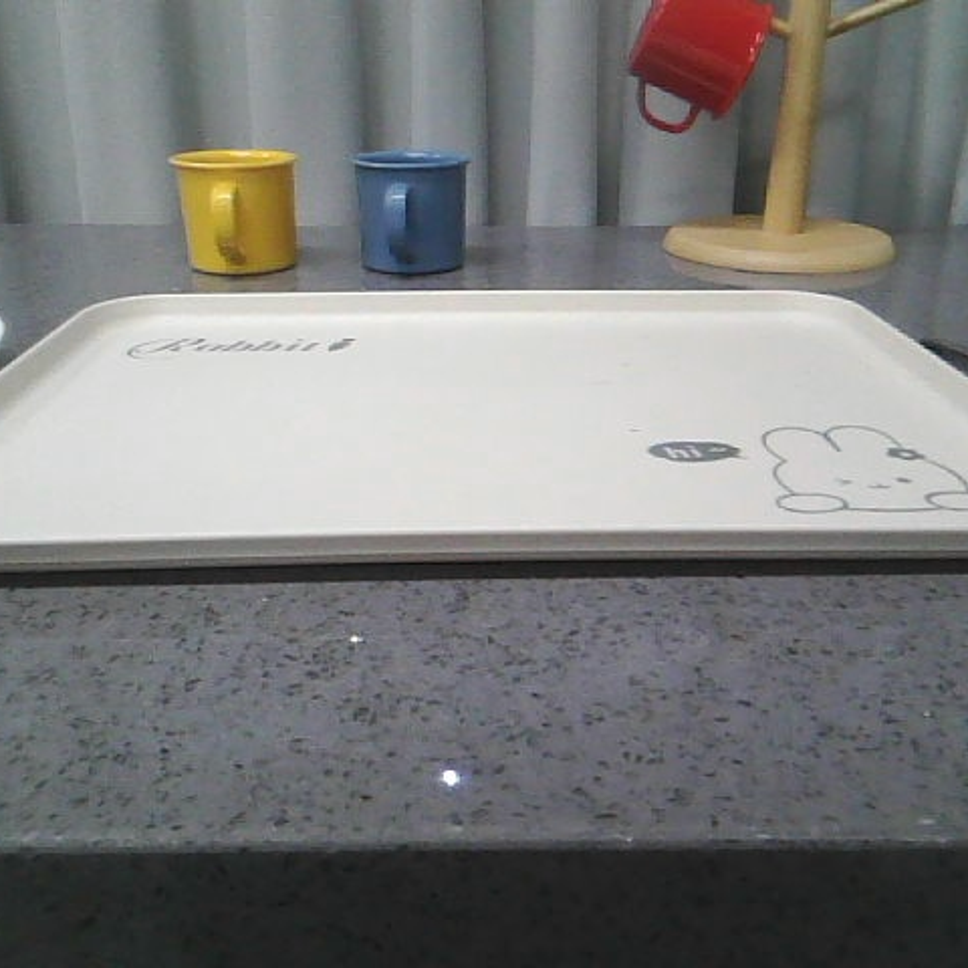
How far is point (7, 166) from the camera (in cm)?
81.5
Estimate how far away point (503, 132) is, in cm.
80.9
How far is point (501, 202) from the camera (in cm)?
83.1
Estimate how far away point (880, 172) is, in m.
0.81
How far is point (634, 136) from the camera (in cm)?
77.9
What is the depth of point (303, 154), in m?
0.75
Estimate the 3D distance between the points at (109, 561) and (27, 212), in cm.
68.7
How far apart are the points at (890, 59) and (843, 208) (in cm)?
12.1
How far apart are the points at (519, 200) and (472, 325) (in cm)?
35.5
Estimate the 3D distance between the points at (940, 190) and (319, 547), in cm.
74.6
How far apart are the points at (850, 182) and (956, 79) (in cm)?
12.3
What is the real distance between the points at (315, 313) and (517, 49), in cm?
39.4
